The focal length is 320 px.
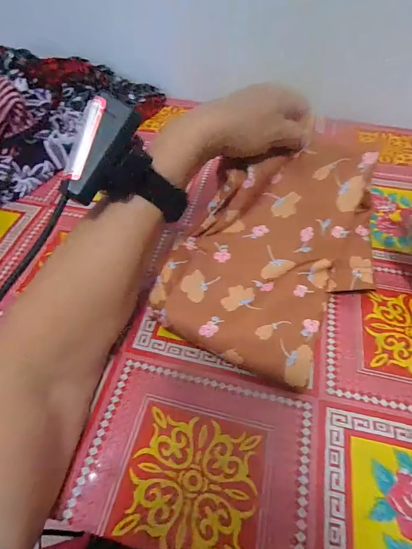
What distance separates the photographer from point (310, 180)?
30.0cm

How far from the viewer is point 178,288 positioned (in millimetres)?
267

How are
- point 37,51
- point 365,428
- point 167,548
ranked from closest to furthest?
point 167,548, point 365,428, point 37,51

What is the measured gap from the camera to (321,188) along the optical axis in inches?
11.59

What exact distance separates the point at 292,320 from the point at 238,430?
3.69 inches

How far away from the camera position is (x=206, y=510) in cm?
21.1

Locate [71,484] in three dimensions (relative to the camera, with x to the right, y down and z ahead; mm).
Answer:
(-90, 141, 219)

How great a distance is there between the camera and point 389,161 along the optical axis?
1.415 feet

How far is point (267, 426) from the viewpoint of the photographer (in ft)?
0.794

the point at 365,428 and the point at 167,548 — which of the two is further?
the point at 365,428

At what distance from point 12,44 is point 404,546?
85.4cm

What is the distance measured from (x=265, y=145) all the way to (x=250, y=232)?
0.077 metres

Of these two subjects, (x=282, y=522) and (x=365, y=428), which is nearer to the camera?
(x=282, y=522)

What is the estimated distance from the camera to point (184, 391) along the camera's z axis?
0.848ft

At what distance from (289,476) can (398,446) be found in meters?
0.080

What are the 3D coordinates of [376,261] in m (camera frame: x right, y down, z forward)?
(0.174, -0.014, 0.327)

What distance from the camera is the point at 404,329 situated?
28.2 cm

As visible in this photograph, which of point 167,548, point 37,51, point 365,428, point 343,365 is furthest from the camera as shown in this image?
point 37,51

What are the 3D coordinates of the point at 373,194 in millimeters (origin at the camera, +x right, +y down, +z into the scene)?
(202, -97, 386)

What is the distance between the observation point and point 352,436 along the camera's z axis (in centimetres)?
23.5

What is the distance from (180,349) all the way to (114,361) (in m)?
0.056

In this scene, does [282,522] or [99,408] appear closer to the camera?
[282,522]

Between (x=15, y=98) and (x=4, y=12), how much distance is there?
13.84 inches
